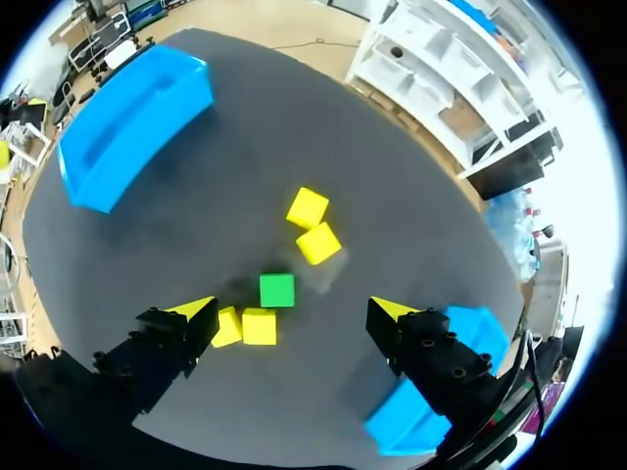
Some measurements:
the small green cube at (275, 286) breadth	3.0 centimeters
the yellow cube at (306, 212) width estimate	3.0 centimeters
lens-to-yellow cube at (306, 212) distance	19.1 centimeters
